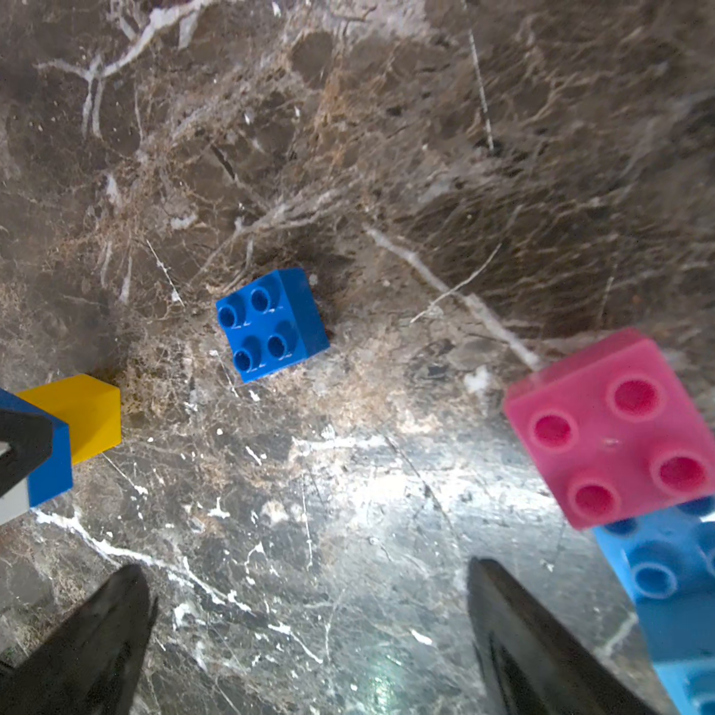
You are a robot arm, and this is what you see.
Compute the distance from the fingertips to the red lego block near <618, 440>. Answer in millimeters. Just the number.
75

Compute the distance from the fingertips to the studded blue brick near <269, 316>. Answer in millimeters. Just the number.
81

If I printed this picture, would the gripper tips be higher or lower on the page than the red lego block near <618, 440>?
lower

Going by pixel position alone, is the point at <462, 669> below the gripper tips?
yes

